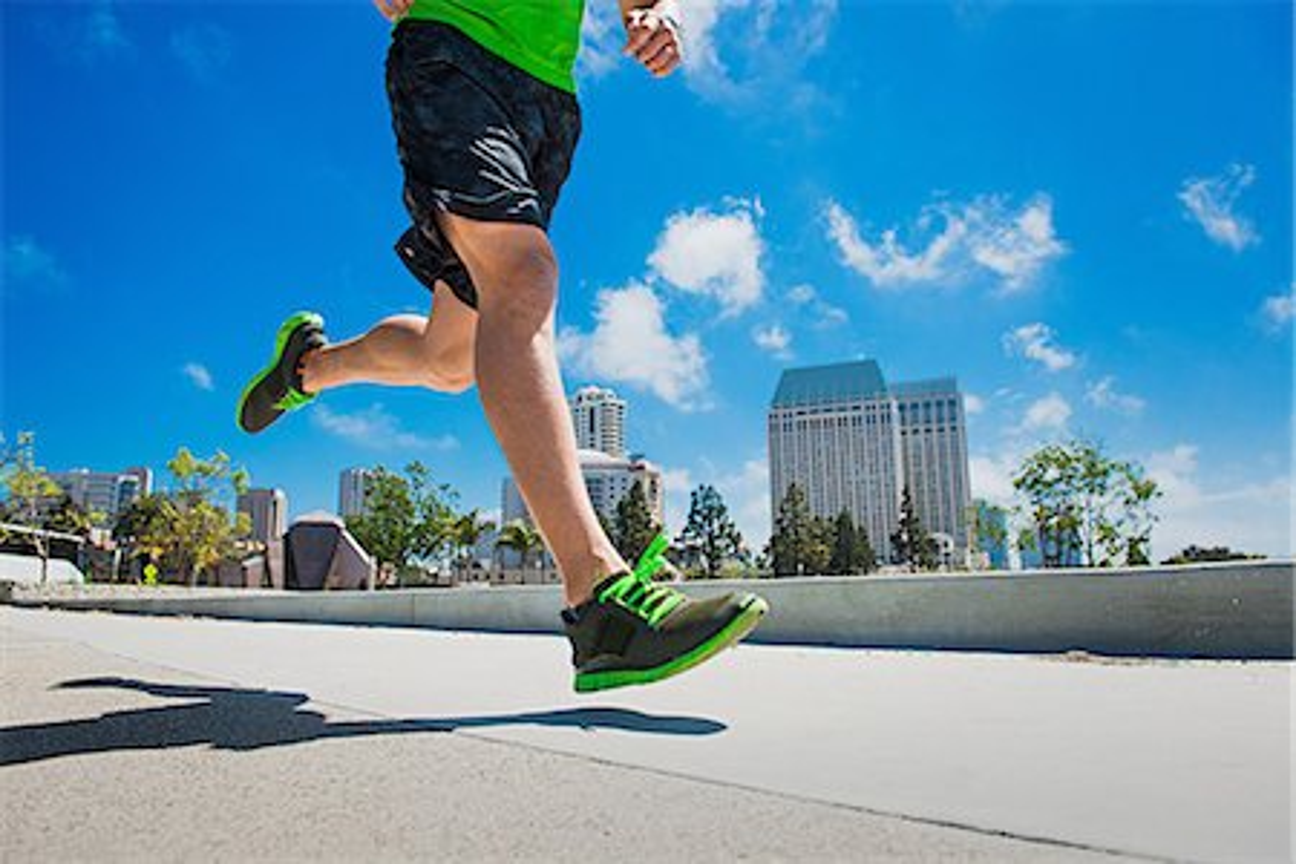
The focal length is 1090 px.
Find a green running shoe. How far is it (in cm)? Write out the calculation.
Pixel: (652, 626)
Edges: (571, 643), (767, 606)
Size in the image = sqrt((767 - 571)^2 + (643 - 606)^2) = 199 px
Physical size: about 27.1 cm
Distance = focal length * physical size / size in the image = 1090 * 27.1 / 199 = 148.4 cm
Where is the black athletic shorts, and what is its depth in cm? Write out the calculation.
Pixel: (470, 142)
Edges: (462, 33), (476, 303)
Size in the image = sqrt((476 - 462)^2 + (303 - 33)^2) = 270 px
Physical size: about 42.8 cm
Distance = focal length * physical size / size in the image = 1090 * 42.8 / 270 = 172.8 cm
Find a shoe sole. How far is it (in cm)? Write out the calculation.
Pixel: (681, 660)
Edges: (580, 692), (767, 609)
Size in the image = sqrt((767 - 580)^2 + (692 - 609)^2) = 205 px
Physical size: about 27.7 cm
Distance = focal length * physical size / size in the image = 1090 * 27.7 / 205 = 147.3 cm
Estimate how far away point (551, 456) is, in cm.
155.6
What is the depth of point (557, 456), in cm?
155.7
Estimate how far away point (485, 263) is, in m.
1.67
